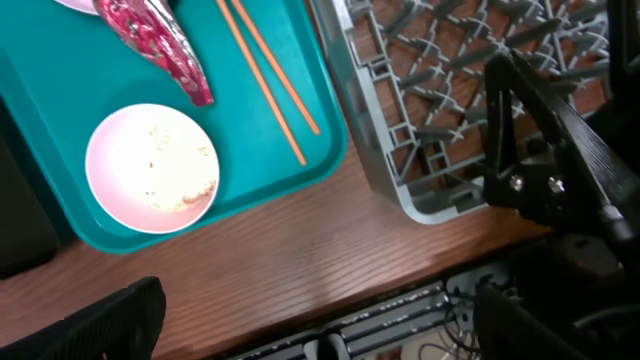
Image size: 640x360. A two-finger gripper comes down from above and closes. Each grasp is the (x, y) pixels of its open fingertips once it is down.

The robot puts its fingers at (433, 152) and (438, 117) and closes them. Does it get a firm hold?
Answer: Yes

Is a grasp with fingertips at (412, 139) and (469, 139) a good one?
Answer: Yes

